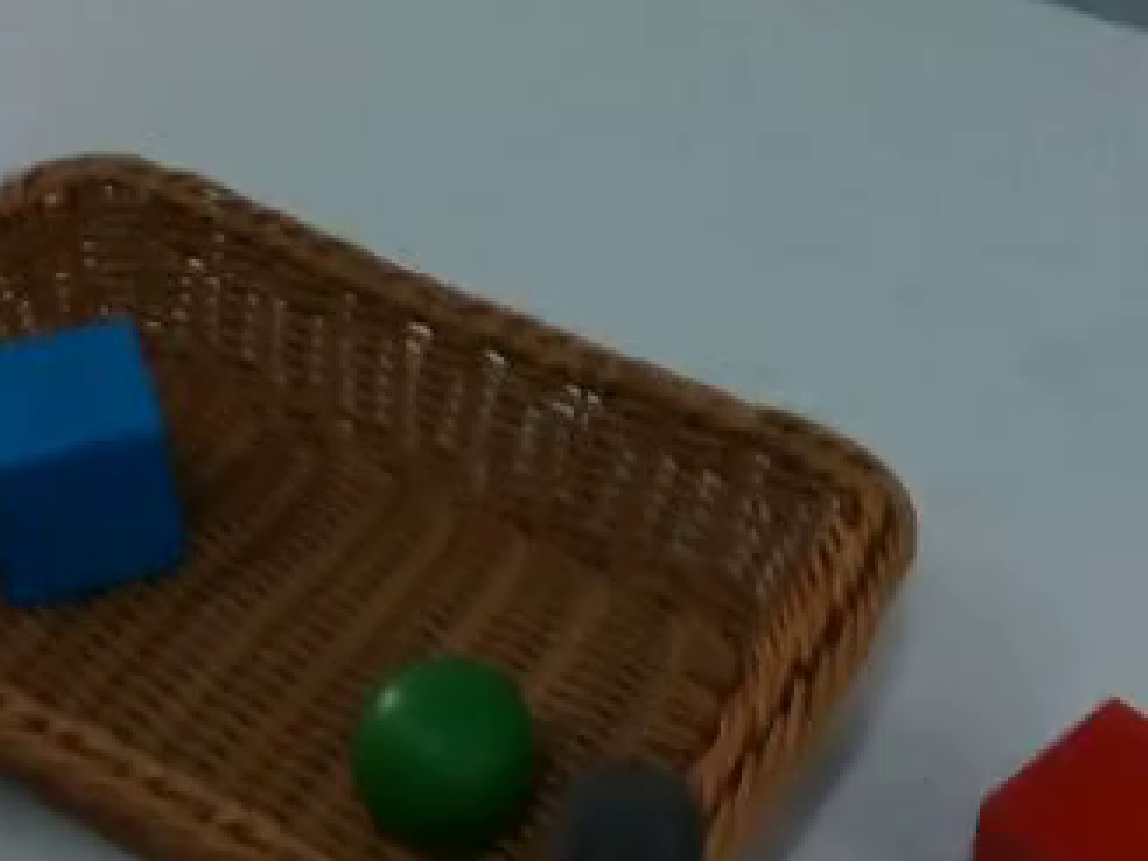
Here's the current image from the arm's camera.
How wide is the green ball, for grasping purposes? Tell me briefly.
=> Best guess: 4.3cm.
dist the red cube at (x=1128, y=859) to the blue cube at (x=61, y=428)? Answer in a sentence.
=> It's about 27.8cm.
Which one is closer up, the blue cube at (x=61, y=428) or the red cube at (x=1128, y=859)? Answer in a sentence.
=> The red cube is in front.
